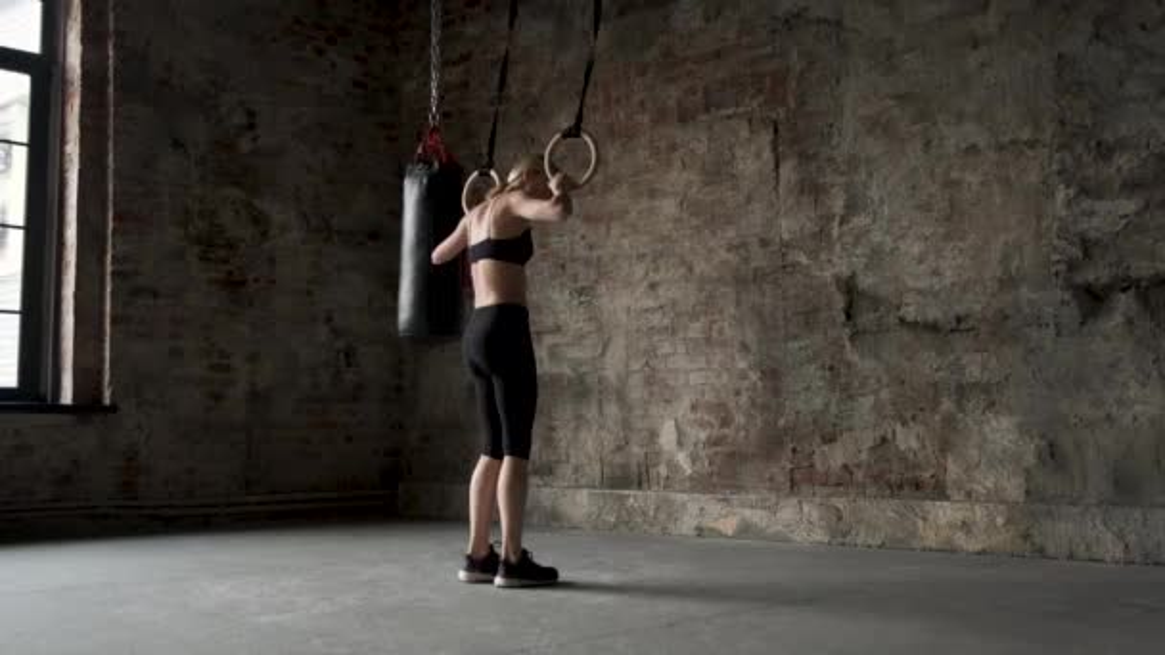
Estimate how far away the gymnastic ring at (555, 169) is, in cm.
433.2
